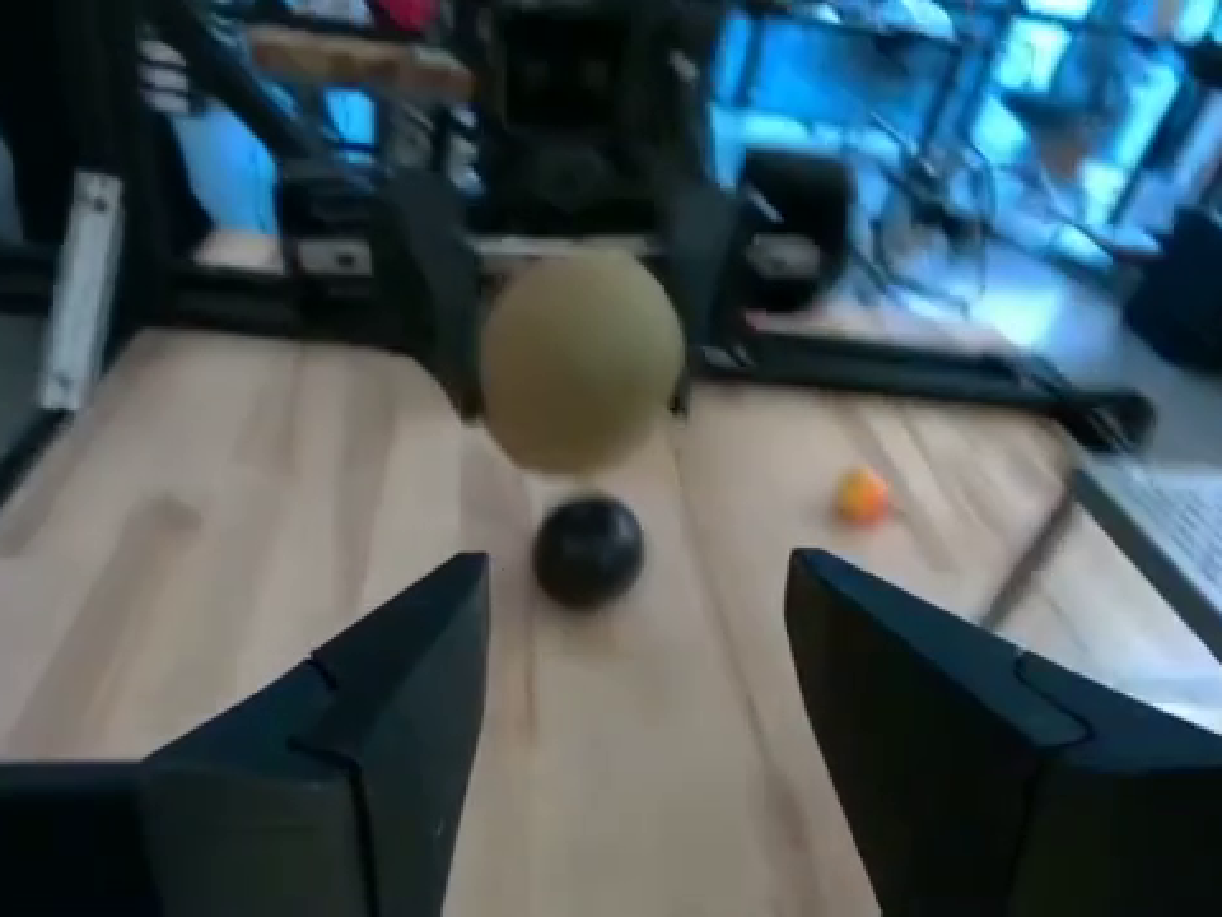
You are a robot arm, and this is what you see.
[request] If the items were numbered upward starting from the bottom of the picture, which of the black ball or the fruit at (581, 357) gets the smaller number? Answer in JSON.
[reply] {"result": "the black ball"}
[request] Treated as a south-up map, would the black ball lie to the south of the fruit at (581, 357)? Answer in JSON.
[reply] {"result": "no"}
